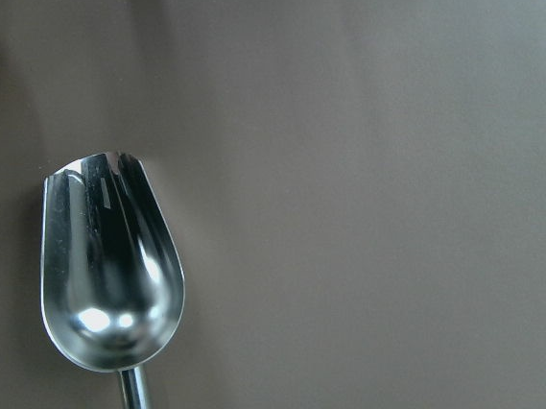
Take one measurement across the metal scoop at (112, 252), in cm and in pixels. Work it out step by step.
Real span ≈ 14.9 cm
Opposite edges: (112, 153), (112, 371)
Apparent span = 371 − 153 = 218 px
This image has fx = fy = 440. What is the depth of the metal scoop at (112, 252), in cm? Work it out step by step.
Depth = focal length × real span ÷ apparent span = 440 × 14.9 ÷ 218 = 30.1 cm
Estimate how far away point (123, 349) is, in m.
0.30
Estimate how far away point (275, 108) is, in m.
0.33
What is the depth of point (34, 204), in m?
0.33
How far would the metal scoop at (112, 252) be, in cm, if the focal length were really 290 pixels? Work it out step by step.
Depth = focal length × real span ÷ apparent span = 290 × 14.9 ÷ 218 = 19.8 cm
